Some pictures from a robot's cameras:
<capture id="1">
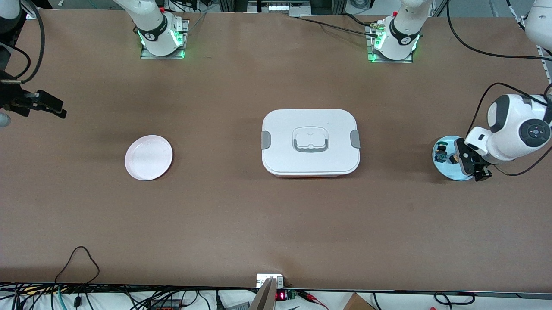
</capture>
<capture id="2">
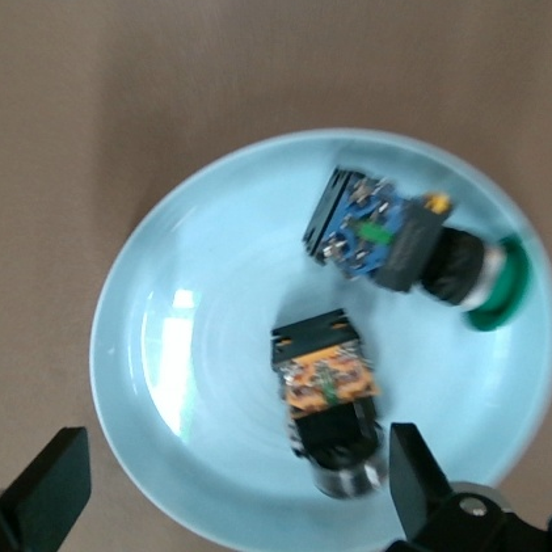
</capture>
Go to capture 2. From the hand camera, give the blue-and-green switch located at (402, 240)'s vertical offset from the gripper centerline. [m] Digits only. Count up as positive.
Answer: 0.062
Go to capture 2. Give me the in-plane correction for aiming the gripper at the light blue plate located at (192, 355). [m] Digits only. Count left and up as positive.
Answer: 0.024, 0.010
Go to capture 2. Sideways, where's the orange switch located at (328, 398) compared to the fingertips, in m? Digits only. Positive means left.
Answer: -0.031
